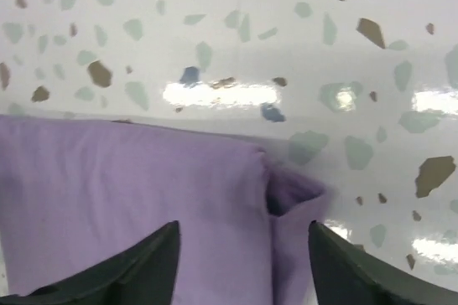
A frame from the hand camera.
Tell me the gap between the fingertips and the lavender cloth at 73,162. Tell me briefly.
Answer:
Around 15.0 cm, I'd say.
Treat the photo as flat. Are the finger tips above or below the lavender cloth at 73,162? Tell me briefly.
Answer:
In the photo, the finger tips are below the lavender cloth at 73,162.
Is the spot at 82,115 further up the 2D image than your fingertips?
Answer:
Yes.
